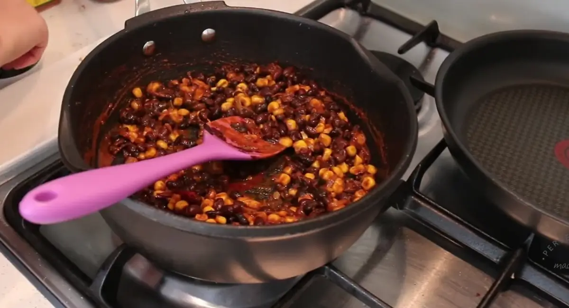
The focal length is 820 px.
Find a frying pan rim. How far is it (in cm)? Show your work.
Location: (248, 229)
Opposite edges: (60, 132), (410, 155)
Size in the image = sqrt((410 - 60)^2 + (155 - 132)^2) = 351 px
Actual size: about 25.6 cm
Depth = focal length * actual size / size in the image = 820 * 25.6 / 351 = 59.8 cm
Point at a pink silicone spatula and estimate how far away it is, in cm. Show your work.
Location: (137, 176)
Opposite edges: (22, 212), (281, 146)
Size in the image = sqrt((281 - 22)^2 + (212 - 146)^2) = 267 px
Actual size: about 18.5 cm
Depth = focal length * actual size / size in the image = 820 * 18.5 / 267 = 56.8 cm
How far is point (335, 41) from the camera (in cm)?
77.9
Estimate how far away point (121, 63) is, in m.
0.76
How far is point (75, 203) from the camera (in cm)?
54.4
